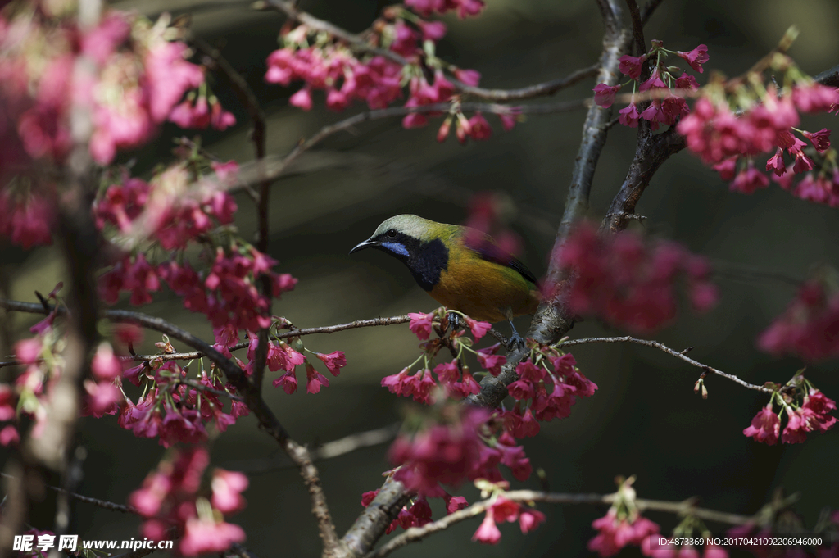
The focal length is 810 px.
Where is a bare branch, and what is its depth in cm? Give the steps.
Pixel: (667, 351)
Endpoints: (563, 342), (771, 389)
Span in the image = √((771 − 563)² + (389 − 342)²) = 213 px
True span ≈ 11.3 cm
Depth = focal length × true span ÷ span in the image = 810 × 11.3 ÷ 213 = 43.0 cm
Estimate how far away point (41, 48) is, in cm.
26.9
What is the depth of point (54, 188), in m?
0.28
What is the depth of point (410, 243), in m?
0.61
